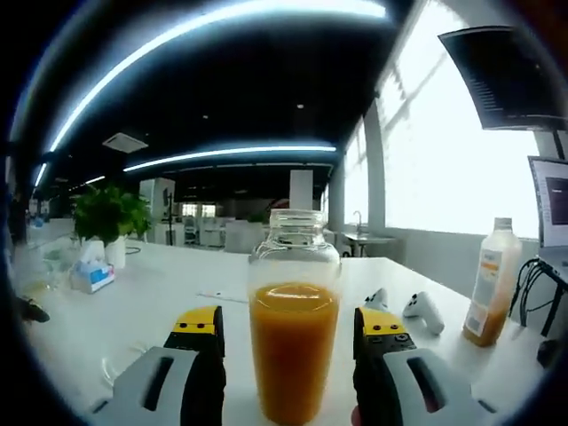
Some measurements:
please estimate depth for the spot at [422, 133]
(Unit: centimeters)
114.5 cm.
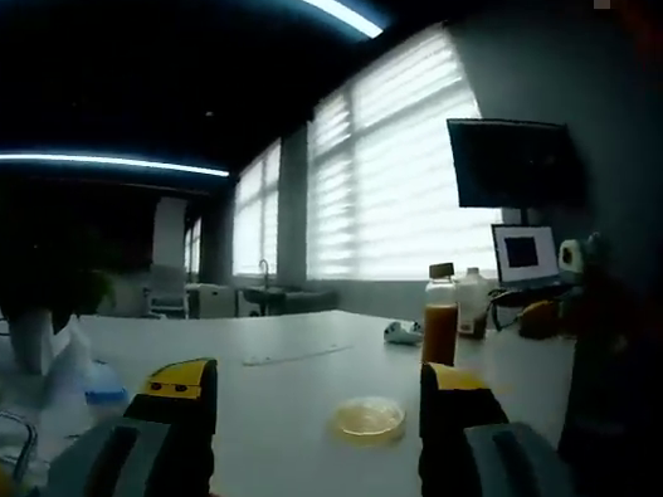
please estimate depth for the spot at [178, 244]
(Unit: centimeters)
452.3 cm.
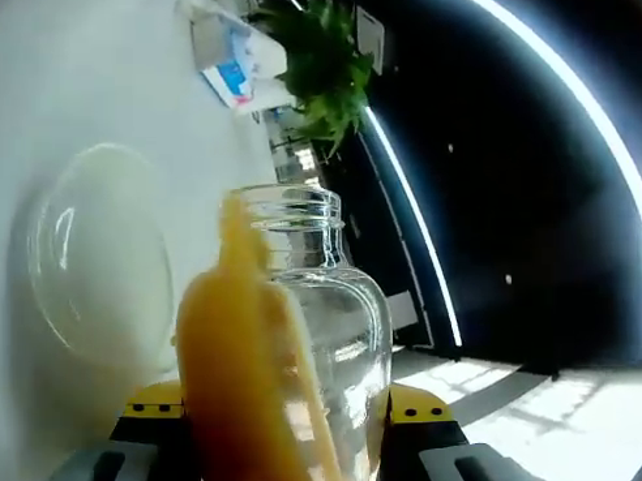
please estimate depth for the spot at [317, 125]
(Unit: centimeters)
56.5 cm.
